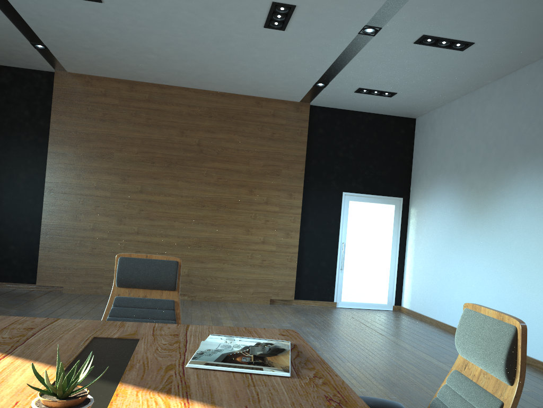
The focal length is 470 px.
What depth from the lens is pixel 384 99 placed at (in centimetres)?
801

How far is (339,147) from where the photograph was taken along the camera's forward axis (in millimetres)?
8811

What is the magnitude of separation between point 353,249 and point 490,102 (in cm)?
347

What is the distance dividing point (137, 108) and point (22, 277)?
3443 mm

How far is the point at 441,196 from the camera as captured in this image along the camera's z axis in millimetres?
7883

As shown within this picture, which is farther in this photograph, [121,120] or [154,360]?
[121,120]

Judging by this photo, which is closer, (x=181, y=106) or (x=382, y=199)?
(x=181, y=106)

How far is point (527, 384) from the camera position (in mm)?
4743

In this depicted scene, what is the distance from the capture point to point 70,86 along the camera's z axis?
7.94 m

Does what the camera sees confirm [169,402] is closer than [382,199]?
Yes

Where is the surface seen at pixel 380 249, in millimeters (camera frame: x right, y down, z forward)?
(2082, 462, 8977)

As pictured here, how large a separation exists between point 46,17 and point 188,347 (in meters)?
5.40

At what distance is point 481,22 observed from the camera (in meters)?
4.99

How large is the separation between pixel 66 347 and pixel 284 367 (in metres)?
0.88

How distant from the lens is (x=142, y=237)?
26.7 feet

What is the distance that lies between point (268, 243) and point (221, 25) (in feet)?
13.1

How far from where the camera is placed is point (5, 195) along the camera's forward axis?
310 inches

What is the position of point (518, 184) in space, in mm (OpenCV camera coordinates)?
(3163, -533, 6019)

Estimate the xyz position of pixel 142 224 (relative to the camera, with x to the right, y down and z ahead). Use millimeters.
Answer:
(-2228, -13, 8139)

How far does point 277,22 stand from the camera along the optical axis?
5.37 meters

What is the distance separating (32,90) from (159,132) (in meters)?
2.22

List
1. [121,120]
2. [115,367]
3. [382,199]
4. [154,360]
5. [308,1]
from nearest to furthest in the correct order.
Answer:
[115,367] → [154,360] → [308,1] → [121,120] → [382,199]

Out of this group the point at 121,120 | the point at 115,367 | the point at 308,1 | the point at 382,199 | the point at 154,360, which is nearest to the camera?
the point at 115,367
